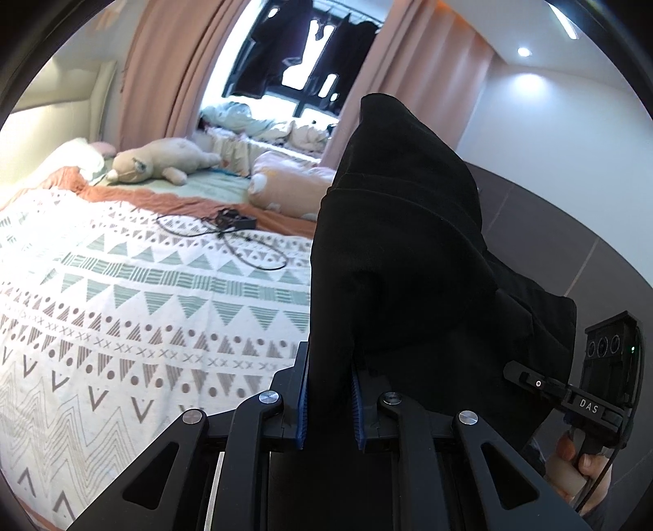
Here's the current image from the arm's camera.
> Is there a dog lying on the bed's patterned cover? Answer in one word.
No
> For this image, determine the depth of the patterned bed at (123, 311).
14 inches
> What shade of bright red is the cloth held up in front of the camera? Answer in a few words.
It's black, not red.
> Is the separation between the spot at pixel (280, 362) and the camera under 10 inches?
no
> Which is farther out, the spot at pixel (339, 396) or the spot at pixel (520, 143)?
the spot at pixel (520, 143)
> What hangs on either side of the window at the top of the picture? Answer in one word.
Curtains
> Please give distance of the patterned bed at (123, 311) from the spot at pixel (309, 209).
33 inches
